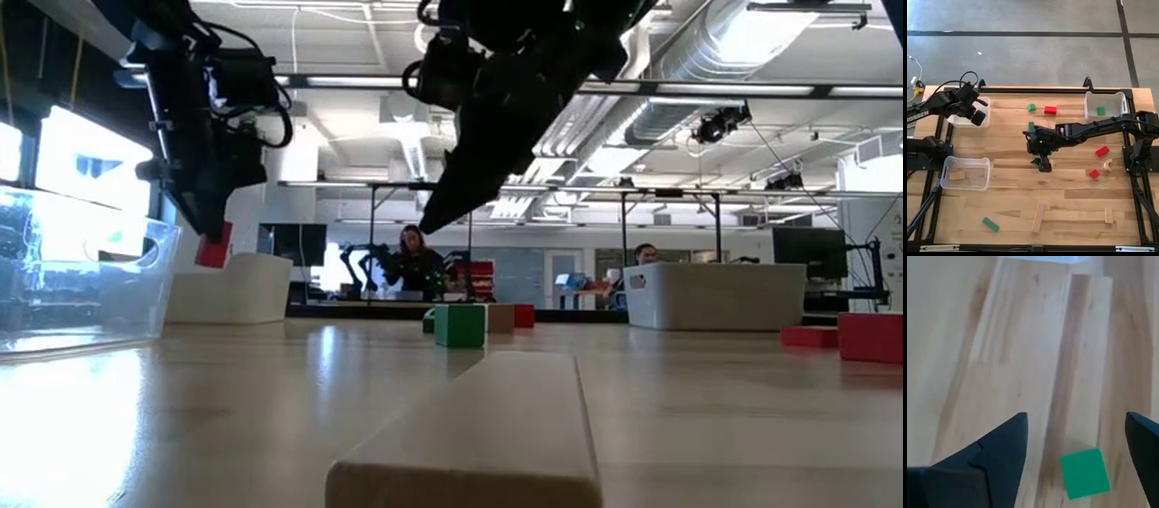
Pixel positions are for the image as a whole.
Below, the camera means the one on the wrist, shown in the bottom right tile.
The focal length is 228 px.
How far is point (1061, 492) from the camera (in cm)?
18.4
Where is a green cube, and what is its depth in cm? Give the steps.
Pixel: (1085, 473)
Endpoints: (1063, 478), (1105, 468)
Span in pixels = √((1105 - 1063)² + (478 - 468)²) = 43 px
Actual span ≈ 3.1 cm
Depth = focal length · actual span / span in pixels = 228 · 3.1 / 43 = 16.4 cm
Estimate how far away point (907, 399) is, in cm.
21.5
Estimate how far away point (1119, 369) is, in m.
0.21
